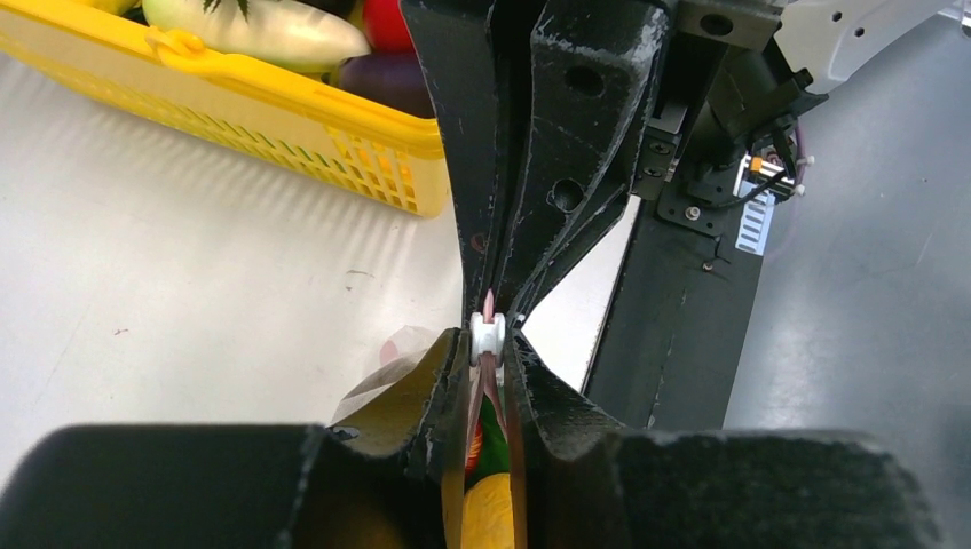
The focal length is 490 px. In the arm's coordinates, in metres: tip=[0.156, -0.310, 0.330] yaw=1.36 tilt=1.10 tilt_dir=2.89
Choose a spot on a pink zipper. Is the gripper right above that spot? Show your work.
Pink zipper: at (489, 304)
Spot straight below the gripper: (481, 342)
Gap right in the picture ≈ 0.003 m
Gap up in the picture ≈ 0.012 m
Picture right, in the arm's axes = (cos(yaw), sin(yaw)) = (cos(1.36), sin(1.36)) = (0.209, 0.978)
Picture up, in the arm's axes = (-sin(yaw), cos(yaw)) = (-0.978, 0.209)
Move = gap right × picture right + gap up × picture up = 0.003 × (0.209, 0.978) + 0.012 × (-0.978, 0.209) = (-0.011, 0.005) m
Goal = tip + move = (0.156, -0.310) + (-0.011, 0.005) = (0.145, -0.305) m
Distance to move = √((-0.011)² + 0.005²) = 0.012 m
Lined up (within 0.02 m)? 0.012 < 0.02, so yes
